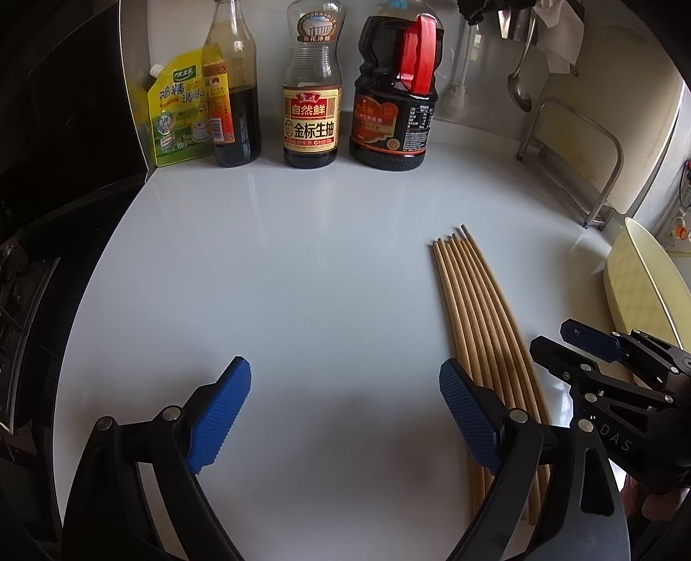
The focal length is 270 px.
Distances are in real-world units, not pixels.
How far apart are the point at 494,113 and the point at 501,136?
0.170 ft

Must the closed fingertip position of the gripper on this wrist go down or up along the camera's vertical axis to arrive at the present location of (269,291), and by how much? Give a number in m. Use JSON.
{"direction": "up", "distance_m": 0.033}

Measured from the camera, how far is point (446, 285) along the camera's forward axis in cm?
18.8

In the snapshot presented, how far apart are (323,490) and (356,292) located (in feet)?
0.42

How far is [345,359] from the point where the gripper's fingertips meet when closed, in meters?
0.02

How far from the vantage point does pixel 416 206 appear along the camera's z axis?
0.831 ft

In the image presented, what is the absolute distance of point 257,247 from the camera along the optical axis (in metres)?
0.20

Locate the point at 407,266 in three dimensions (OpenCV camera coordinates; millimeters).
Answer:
(48, -18, 201)

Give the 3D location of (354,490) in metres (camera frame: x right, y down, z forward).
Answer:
(0.005, 0.103, 0.107)

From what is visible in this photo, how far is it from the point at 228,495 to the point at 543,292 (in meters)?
0.28

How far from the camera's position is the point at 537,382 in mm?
136

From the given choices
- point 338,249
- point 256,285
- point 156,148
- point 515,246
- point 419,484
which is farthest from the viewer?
point 156,148

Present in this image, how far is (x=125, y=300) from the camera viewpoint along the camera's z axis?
16.1 centimetres

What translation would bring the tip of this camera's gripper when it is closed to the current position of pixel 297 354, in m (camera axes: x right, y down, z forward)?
(-0.028, 0.004, 0.022)

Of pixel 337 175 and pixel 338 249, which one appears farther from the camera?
pixel 337 175

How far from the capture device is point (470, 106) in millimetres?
340

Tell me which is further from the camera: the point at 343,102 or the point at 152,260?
the point at 343,102

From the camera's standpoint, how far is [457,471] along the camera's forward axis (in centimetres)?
11.3

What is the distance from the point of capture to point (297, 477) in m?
0.11

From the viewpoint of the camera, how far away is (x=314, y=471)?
4.41 inches

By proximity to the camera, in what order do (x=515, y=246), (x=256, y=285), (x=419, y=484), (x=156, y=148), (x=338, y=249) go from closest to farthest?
(x=419, y=484), (x=256, y=285), (x=338, y=249), (x=515, y=246), (x=156, y=148)

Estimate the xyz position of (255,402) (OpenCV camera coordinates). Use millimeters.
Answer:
(-50, 63, 132)

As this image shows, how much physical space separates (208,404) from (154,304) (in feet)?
0.44

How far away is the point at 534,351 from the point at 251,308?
0.626 ft

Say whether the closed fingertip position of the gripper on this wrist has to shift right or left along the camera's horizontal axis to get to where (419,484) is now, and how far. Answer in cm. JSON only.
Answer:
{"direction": "right", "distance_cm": 4.0}

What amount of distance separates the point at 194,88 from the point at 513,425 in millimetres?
452

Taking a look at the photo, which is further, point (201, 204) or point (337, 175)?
point (337, 175)
